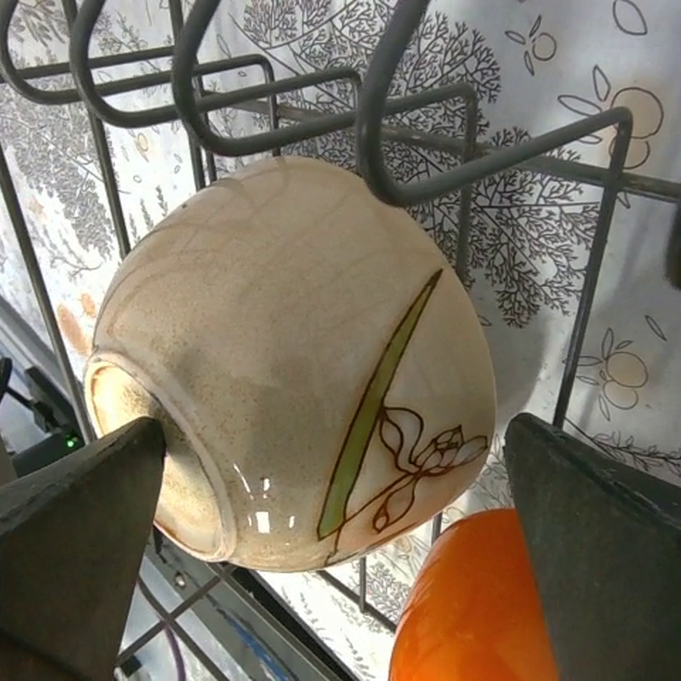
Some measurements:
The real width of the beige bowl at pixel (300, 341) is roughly 74 mm.
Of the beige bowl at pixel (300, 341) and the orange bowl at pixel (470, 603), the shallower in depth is the beige bowl.
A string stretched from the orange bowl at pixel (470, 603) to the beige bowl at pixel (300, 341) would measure 82 mm.
